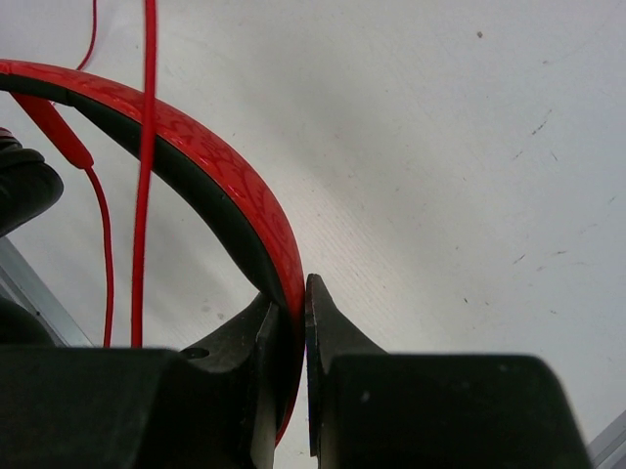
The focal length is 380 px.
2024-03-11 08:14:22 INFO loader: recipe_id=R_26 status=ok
[request] Can you tell how far the surface at (445, 104) is from the camera?
[reply] approx. 380 mm
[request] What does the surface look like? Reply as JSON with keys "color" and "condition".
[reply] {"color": "off-white", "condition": "scuffed, with small dark marks"}
[request] Need the closer of the surface at (281, 254) and the surface at (120, 16) to the camera.
[reply] the surface at (281, 254)
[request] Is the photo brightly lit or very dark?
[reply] Fairly bright, with soft shadows
[request] Find out if the surface at (455, 307) is farther than 900 mm from the camera
[reply] no
[request] Who's closer to the camera, the surface at (393, 33) or the headband at pixel (196, 166)?
[reply] the headband at pixel (196, 166)
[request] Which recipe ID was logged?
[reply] R_26
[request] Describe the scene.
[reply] A dark gripper holds a curved red band with a black inner side, which looks like part of a headset. Thin red cords hang at the left. Below is a pale, scuffed surface with metallic edging at the corners.
